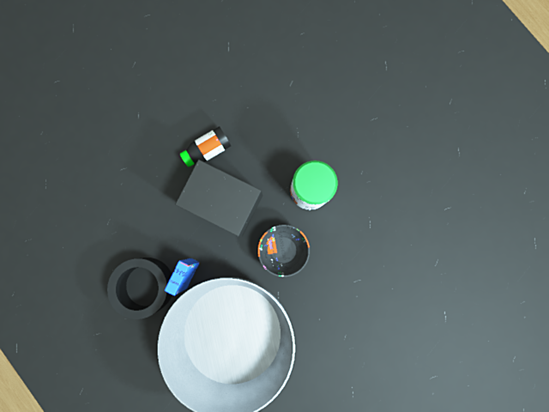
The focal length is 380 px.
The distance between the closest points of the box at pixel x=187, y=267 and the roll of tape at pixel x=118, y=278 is 0.8 cm.
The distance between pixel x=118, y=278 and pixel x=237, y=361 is 26.2 cm.
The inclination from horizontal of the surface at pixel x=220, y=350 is 0 degrees.
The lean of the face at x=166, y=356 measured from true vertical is 5 degrees.
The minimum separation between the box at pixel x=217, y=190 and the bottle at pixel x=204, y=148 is 0.7 cm.
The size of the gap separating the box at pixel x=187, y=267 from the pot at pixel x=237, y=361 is 1.0 cm.
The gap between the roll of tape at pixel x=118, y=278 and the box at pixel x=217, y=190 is 11.0 cm.
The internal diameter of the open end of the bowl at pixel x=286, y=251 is 8.8 cm.
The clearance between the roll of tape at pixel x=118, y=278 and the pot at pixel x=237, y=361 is 2.6 cm.
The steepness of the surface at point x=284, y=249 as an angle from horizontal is 0 degrees.
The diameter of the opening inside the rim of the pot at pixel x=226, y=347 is 21.8 cm.
